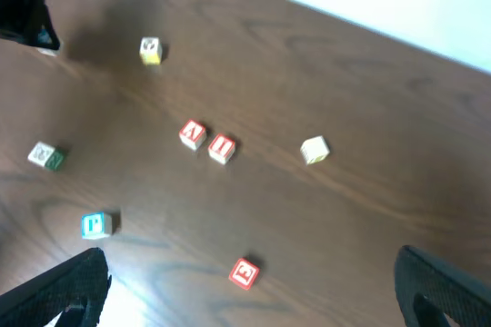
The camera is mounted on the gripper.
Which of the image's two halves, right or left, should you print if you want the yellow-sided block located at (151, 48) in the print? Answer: left
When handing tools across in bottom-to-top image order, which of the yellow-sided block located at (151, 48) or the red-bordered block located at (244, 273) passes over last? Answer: the yellow-sided block
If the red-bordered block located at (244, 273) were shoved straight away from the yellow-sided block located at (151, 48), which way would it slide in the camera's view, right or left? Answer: right
